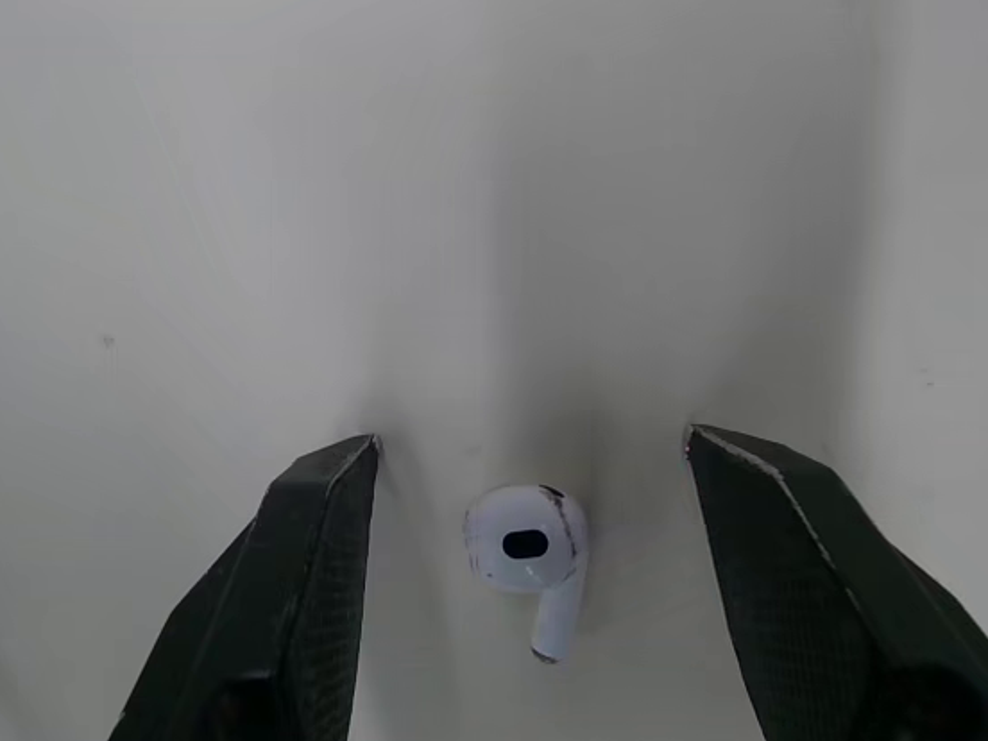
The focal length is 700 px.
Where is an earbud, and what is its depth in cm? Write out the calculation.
Location: (525, 532)
Edge pixels: (477, 577), (585, 571)
Size in pixels = √((585 - 477)² + (577 - 571)²) = 108 px
True size ≈ 1.6 cm
Distance = focal length × true size / size in pixels = 700 × 1.6 / 108 = 10.4 cm
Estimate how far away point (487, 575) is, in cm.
10.2
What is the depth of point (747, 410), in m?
0.100
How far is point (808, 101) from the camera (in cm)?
8.7
